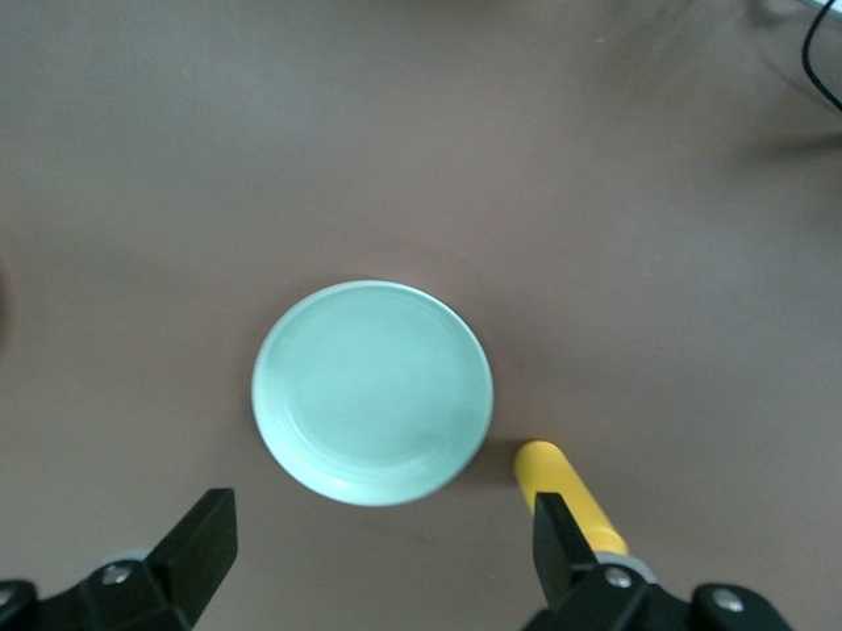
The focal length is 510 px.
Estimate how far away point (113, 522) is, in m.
0.473
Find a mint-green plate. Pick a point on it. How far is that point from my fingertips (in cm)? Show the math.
Where the fingertips would meet: at (390, 502), depth ≈ 16.4 cm
Mint-green plate: at (372, 393), depth ≈ 45.1 cm
Forward = object depth - fingertip depth = 45.1 - 16.4 = 28.7 cm
Right of the fingertips ≈ -3.4 cm
Down from the fingertips ≈ 0.8 cm
Total distance = √(forward² + right² + down²) = √(28.7² + (-3.4)² + 0.8²) = 28.9 cm
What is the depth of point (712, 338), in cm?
45.7
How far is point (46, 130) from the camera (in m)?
0.395
